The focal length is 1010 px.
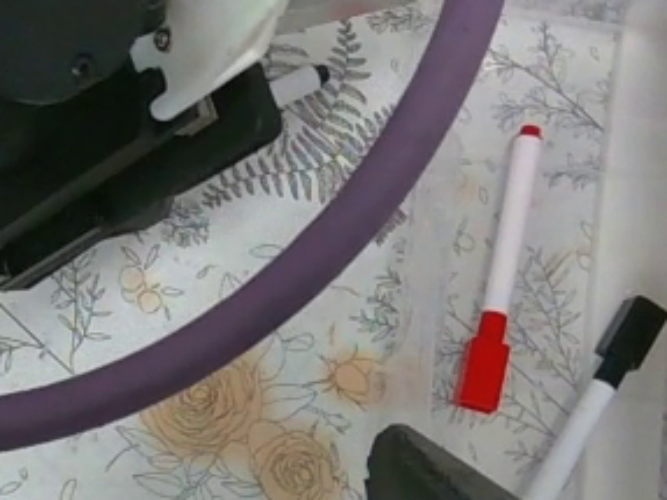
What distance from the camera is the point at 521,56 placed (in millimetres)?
408

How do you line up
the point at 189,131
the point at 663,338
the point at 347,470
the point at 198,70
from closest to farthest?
the point at 198,70, the point at 189,131, the point at 347,470, the point at 663,338

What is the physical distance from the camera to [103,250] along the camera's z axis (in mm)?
351

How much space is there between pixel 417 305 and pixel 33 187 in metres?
0.172

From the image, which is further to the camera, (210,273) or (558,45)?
(558,45)

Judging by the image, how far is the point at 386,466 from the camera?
137 mm

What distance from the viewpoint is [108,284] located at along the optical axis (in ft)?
1.144

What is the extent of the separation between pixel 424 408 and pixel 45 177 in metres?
0.177

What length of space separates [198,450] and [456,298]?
109mm

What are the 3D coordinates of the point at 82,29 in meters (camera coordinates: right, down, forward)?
(-0.036, -0.031, 0.142)

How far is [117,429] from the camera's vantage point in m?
0.336

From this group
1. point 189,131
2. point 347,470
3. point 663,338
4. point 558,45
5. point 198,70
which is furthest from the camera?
point 558,45

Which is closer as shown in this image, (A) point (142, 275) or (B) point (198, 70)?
(B) point (198, 70)

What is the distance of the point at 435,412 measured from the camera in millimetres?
362

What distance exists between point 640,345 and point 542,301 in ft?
0.121

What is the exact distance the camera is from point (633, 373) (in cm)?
37.9

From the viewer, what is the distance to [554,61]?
16.16 inches

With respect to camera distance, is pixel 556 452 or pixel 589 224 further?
pixel 589 224

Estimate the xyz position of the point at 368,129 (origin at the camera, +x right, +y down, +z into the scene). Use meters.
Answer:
(0.011, -0.044, 0.385)

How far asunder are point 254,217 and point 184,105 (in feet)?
0.495

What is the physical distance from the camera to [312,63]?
38.7 centimetres

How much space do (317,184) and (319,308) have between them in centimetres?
4.6

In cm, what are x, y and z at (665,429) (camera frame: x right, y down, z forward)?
(11.5, 6.4, 37.5)
